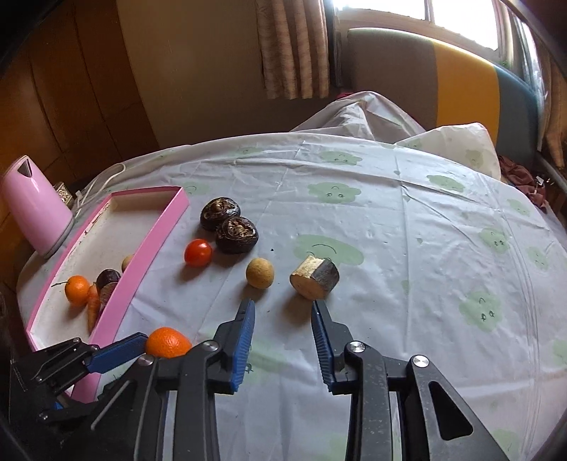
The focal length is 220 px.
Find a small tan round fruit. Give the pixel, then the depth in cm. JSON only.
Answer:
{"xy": [259, 273], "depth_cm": 18.3}

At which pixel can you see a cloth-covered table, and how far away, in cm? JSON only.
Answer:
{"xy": [390, 219], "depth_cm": 22.7}

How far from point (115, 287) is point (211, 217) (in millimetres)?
133

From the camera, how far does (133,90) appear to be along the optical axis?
3.350ft

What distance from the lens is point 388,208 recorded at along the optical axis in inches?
9.37

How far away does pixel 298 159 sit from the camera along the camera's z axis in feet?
1.08

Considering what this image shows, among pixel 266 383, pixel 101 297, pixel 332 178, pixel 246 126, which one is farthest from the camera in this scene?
pixel 246 126

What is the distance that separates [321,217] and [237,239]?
98mm

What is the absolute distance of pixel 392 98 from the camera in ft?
2.16

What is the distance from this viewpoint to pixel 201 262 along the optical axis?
0.21 metres

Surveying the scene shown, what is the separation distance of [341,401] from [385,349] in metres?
0.05

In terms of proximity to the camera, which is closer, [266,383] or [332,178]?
[266,383]

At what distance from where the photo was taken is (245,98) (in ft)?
3.38

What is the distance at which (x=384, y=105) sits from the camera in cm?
52.1

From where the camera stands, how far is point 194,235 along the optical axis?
249 mm

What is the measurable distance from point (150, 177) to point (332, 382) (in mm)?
458

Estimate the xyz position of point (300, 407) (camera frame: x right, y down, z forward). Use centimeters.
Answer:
(1.3, 11.1, 12.1)

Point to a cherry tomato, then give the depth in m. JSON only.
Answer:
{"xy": [198, 252], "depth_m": 0.204}

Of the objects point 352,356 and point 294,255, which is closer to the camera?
point 352,356

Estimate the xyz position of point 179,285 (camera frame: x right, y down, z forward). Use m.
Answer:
(-0.104, 0.039, 0.203)
